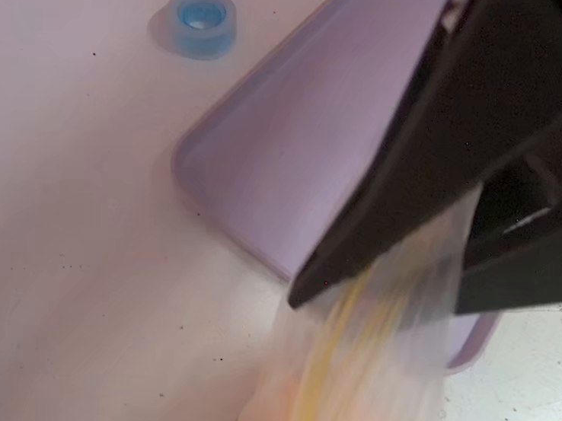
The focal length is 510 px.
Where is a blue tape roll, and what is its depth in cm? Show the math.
Location: (199, 11)
Opposite edges: (167, 23), (236, 23)
Size in the image = 236 - 167 = 69 px
Actual size ≈ 4.9 cm
Distance = focal length × actual size / size in the image = 510 × 4.9 / 69 = 36.2 cm
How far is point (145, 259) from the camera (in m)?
0.301
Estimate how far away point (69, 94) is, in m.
0.351
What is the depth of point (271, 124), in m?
0.357
